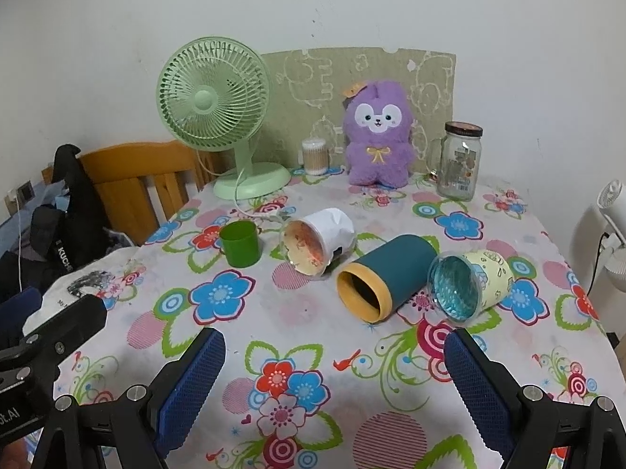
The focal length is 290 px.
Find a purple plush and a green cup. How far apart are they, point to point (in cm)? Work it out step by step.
Purple plush: at (377, 136), depth ≈ 52.1 cm
Green cup: at (240, 242), depth ≈ 36.1 cm
Gap across the image ≈ 29.1 cm
Depth gap = 52.1 - 36.1 = 16.0 cm
Distance = √(gap across the image² + depth gap²) = √(29.1² + 16.0²) = 33.2 cm
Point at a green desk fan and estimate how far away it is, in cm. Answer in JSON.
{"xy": [216, 113], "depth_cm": 42.3}
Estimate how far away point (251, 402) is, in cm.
22.5
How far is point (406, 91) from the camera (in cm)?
54.6
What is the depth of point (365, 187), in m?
0.572
